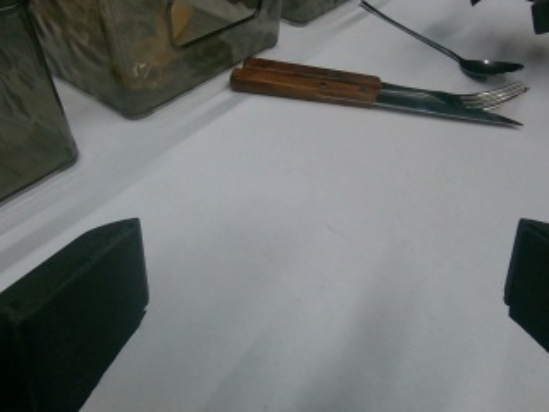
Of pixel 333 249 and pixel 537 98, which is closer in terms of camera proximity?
pixel 333 249

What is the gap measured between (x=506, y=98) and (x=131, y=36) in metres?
0.252

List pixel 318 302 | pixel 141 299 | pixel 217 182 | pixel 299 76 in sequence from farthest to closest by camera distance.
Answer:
1. pixel 299 76
2. pixel 217 182
3. pixel 318 302
4. pixel 141 299

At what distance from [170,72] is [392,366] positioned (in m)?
0.195

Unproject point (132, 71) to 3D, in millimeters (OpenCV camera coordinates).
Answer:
(-76, -72, 203)

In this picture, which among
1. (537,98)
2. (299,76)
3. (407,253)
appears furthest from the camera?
(537,98)

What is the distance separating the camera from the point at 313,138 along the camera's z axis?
22.7 cm

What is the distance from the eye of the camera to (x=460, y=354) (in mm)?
144

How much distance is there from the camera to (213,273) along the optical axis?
0.160 meters

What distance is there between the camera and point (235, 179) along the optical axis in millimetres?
198

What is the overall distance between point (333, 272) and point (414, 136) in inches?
4.85

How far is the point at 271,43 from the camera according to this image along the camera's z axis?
29.7 centimetres

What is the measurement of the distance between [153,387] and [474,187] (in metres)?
0.191

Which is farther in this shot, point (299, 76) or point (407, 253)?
point (299, 76)

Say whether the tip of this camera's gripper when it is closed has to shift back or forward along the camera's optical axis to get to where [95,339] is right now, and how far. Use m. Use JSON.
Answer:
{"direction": "back", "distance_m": 0.046}

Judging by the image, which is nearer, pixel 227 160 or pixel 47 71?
pixel 47 71

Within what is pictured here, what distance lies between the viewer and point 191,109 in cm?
23.6

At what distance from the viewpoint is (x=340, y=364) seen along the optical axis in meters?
0.138

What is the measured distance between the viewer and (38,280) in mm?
60

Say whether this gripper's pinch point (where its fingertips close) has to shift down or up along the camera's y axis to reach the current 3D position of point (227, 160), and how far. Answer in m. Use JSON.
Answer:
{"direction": "up", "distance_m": 0.033}

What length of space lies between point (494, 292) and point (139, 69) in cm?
21.1

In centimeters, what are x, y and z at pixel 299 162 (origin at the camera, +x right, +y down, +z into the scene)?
(1.4, -2.5, 21.1)

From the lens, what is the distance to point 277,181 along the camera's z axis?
0.657ft

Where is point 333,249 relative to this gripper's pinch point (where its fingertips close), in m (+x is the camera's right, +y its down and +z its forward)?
(0.013, 0.013, 0.060)

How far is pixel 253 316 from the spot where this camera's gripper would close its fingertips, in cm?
5.6

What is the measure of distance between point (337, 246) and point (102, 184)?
119 millimetres

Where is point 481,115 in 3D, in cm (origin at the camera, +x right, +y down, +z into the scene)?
(14.6, -6.4, 25.5)
